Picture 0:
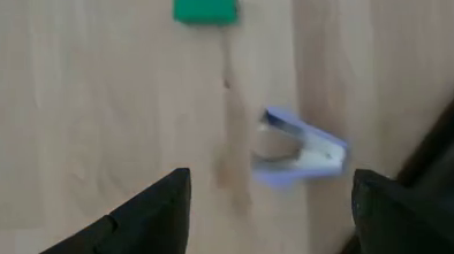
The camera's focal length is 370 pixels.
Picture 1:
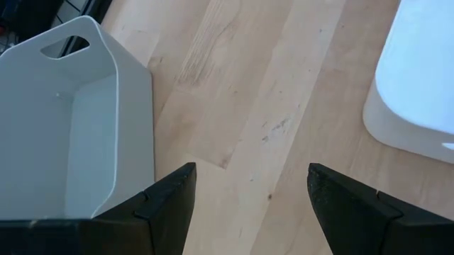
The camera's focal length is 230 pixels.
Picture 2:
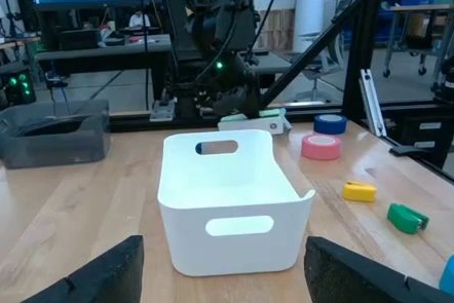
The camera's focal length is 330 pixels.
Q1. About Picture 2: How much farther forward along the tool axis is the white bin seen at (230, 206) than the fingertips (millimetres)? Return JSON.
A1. {"result_mm": 156}

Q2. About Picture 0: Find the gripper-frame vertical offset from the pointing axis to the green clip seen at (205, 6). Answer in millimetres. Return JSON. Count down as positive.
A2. {"down_mm": -41}

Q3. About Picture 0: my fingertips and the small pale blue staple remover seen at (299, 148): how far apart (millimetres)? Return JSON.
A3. {"result_mm": 126}

